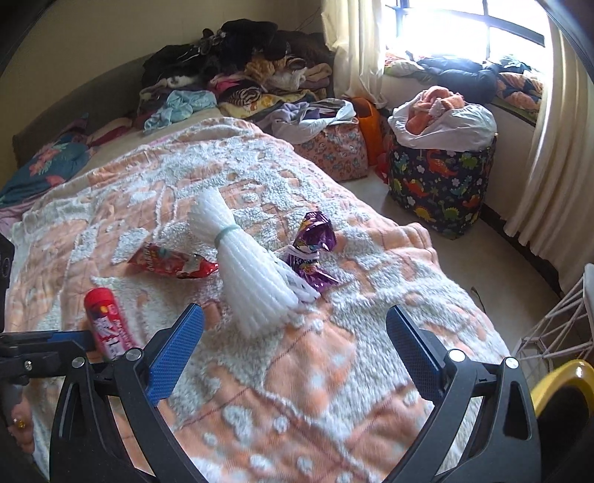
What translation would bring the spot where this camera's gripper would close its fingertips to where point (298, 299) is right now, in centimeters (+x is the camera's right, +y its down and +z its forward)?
(0.1, 0.1, 2.2)

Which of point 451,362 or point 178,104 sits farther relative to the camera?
point 178,104

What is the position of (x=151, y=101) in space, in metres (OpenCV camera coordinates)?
(-0.896, -0.886, 0.994)

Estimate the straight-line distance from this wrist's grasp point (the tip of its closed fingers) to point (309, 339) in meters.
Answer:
0.031

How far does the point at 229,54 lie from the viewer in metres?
1.057

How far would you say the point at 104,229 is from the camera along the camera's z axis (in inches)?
9.47

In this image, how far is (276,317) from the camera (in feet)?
0.449

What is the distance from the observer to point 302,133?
3.449ft

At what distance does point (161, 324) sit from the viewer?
150 mm

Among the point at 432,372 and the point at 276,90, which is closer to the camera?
the point at 432,372

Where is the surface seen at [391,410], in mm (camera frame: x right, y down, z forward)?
(59, 101, 102)

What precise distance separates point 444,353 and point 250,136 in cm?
50.1

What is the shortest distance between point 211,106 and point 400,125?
1.023m

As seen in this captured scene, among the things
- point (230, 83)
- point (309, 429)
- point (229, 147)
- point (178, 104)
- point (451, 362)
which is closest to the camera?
point (451, 362)

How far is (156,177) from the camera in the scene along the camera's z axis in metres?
0.358

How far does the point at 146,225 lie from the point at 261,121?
1.270m

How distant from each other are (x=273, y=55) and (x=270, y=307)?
157.7cm

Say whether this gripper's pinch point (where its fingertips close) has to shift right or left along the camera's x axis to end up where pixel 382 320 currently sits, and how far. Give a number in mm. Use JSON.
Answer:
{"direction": "right", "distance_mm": 63}

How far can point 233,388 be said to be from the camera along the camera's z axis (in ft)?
0.392

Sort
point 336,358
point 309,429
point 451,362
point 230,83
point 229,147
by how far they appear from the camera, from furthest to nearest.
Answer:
point 230,83
point 229,147
point 336,358
point 309,429
point 451,362

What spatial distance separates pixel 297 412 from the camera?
107mm

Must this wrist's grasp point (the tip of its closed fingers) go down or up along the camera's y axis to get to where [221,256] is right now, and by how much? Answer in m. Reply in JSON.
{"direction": "up", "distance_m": 0.028}

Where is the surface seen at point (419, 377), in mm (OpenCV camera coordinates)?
(50, 54, 70)

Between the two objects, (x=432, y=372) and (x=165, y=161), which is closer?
(x=432, y=372)

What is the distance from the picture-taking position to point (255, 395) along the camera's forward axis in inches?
4.59

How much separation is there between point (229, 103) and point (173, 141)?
0.963 meters

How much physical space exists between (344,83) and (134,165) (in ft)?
4.707
